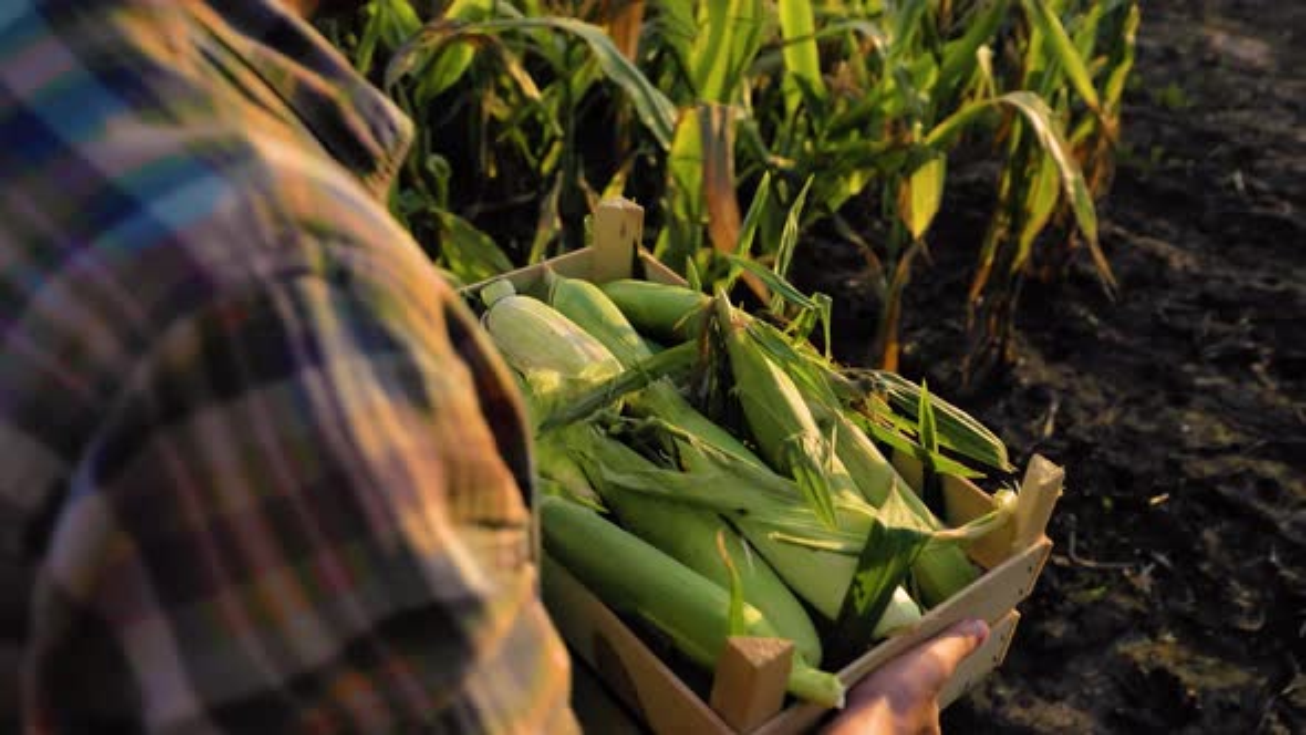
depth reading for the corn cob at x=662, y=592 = 1.2 m
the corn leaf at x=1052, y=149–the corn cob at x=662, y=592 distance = 0.8 m
